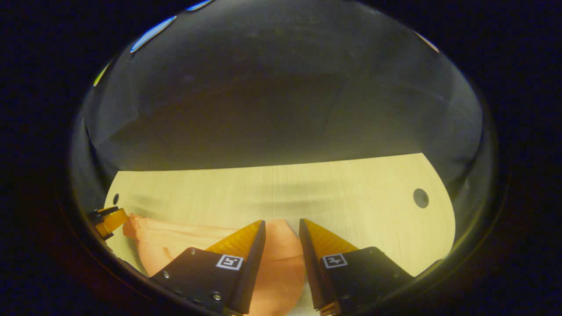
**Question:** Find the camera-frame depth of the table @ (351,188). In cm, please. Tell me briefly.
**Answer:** 24.0 cm.

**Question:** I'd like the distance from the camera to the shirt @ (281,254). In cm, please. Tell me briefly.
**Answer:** I'd estimate 15.9 cm.

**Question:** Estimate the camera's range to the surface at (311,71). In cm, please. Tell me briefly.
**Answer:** It's roughly 13.4 cm from the lens.

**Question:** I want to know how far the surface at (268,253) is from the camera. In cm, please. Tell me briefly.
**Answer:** It's about 16.0 cm away.

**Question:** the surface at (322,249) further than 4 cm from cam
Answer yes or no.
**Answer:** Yes.

